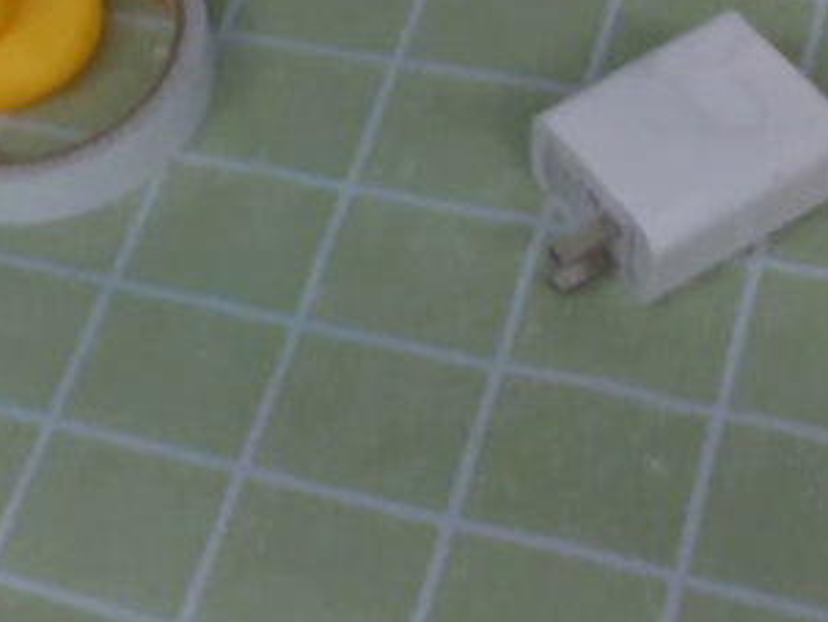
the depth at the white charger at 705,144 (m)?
I'd say 0.361m.
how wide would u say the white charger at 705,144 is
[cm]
Something like 5.9cm.
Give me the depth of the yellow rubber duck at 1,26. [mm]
The camera is 404mm from the yellow rubber duck at 1,26.
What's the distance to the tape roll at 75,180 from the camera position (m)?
Roughly 0.403m from the viewpoint.
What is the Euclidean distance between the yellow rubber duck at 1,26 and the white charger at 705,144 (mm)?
About 166mm, straight-line.
